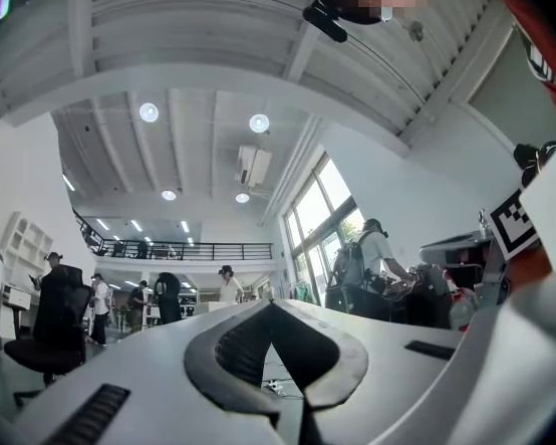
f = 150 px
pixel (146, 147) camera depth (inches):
166.7
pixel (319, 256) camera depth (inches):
176.7
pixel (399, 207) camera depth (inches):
82.9
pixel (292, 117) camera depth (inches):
176.1
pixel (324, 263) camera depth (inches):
168.2
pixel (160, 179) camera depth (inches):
224.0
